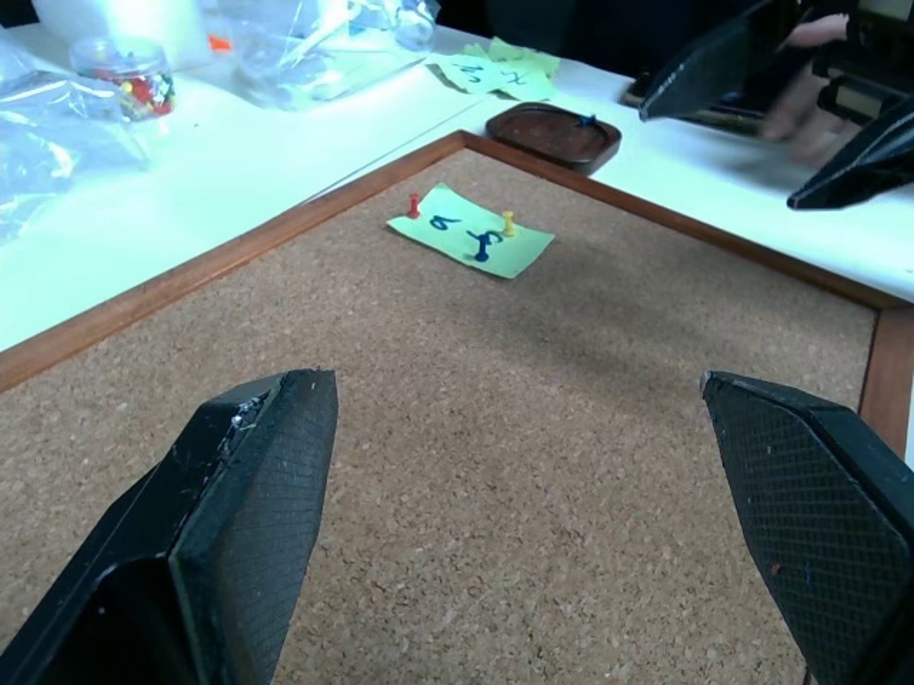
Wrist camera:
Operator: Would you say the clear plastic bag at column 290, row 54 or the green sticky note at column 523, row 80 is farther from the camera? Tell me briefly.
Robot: I think the green sticky note.
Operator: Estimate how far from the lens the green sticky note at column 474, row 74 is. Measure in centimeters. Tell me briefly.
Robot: Estimated at 52 centimetres.
